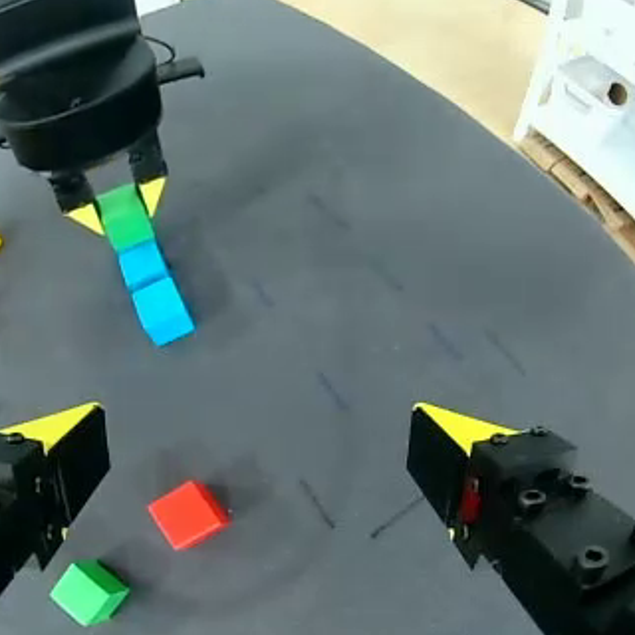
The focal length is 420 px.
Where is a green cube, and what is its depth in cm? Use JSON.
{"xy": [126, 219], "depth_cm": 26.9}
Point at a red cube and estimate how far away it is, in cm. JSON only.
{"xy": [187, 514], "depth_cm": 19.0}
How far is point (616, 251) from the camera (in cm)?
29.2
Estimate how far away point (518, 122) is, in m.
1.388
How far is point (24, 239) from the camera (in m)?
0.353
